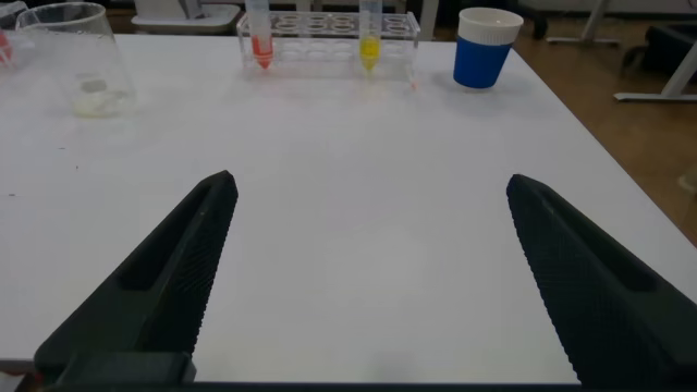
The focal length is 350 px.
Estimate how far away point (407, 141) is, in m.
0.405
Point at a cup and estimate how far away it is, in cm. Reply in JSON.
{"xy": [490, 25], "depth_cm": 42.1}
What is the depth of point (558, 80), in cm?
222.9
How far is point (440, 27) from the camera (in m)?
2.937
